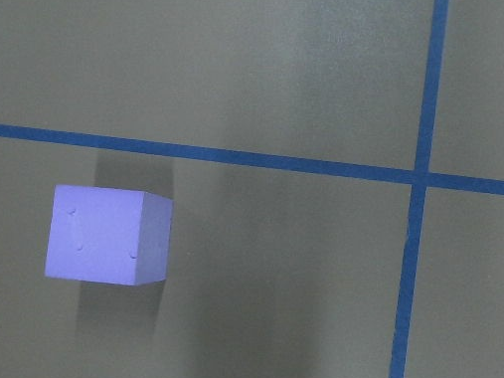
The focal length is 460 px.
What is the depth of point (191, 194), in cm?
35.4
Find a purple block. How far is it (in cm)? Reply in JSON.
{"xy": [108, 233], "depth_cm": 29.6}
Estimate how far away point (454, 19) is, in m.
0.339
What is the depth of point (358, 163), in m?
0.340
